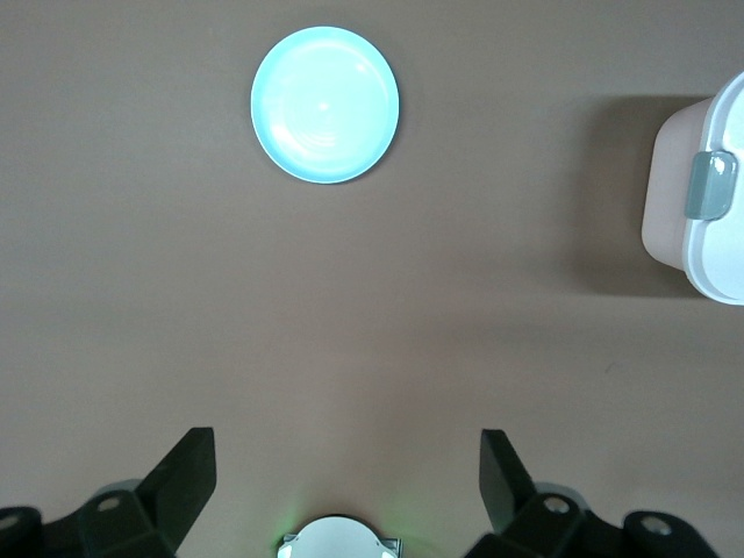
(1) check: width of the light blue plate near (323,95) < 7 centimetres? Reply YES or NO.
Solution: NO.
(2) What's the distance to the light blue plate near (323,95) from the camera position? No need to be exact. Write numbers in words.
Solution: Fifty-seven centimetres.
